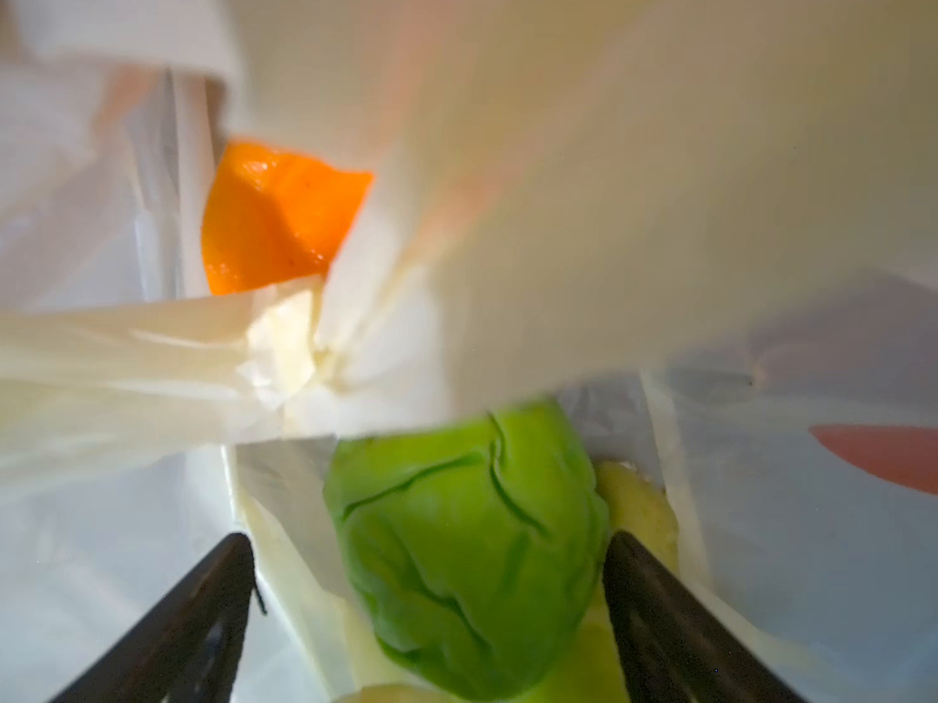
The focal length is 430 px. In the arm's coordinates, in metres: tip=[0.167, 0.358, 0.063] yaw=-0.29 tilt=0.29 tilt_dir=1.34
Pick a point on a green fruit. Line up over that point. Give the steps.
Green fruit: pixel (469, 511)
Spot straight below the gripper: (422, 554)
Gap right in the picture ≈ 0.009 m
Gap up in the picture ≈ 0.017 m
Picture right, in the arm's axes = (cos(yaw), sin(yaw)) = (cos(-0.29), sin(-0.29)) = (0.958, -0.286)
Picture up, in the arm's axes = (-sin(yaw), cos(yaw)) = (0.286, 0.958)
Move = gap right × picture right + gap up × picture up = 0.009 × (0.958, -0.286) + 0.017 × (0.286, 0.958) = (0.013, 0.014) m
New position = tip + move = (0.167, 0.358) + (0.013, 0.014) = (0.180, 0.372) m
Distance to move = √(0.013² + 0.014²) = 0.019 m
Lined up before the move (within 0.02 m)? 0.019 < 0.02, so yes
